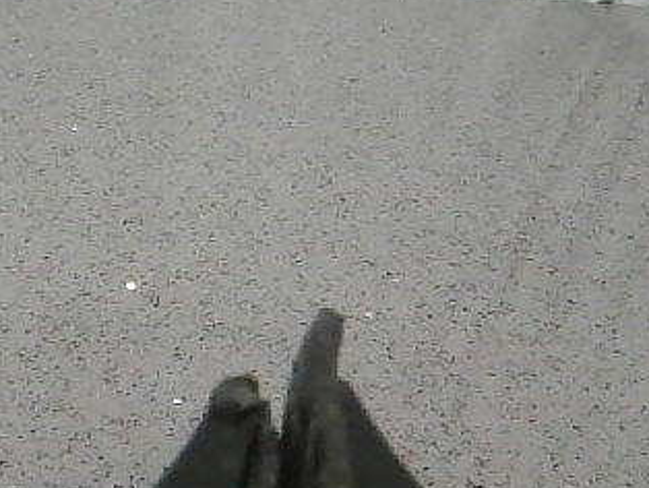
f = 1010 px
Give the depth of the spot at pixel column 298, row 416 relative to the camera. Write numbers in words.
Eleven centimetres.
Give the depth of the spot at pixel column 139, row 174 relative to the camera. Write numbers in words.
Fifty centimetres.
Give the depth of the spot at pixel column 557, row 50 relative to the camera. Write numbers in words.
Seventy-one centimetres.
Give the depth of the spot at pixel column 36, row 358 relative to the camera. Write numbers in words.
Thirty-eight centimetres.
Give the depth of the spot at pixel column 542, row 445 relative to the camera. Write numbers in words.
Thirty-seven centimetres.
